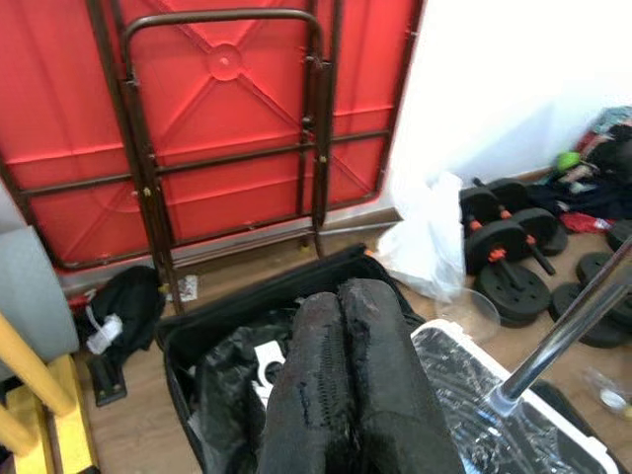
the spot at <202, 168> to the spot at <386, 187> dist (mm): 575
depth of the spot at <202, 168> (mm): 884
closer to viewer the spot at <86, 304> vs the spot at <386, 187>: spot at <86, 304>
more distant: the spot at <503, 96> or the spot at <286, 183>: spot at <503, 96>
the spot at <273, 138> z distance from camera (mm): 915
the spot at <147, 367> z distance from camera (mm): 982
